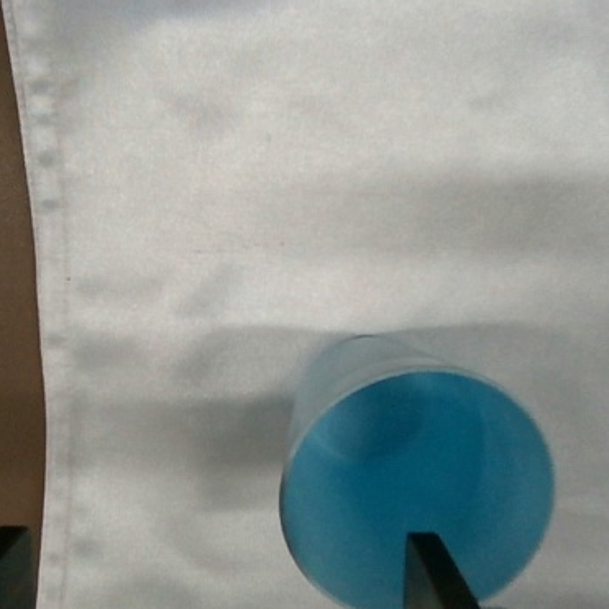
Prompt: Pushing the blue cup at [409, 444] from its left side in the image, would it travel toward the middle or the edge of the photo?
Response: The edge

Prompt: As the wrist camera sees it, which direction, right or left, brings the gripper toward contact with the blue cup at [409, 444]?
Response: Right

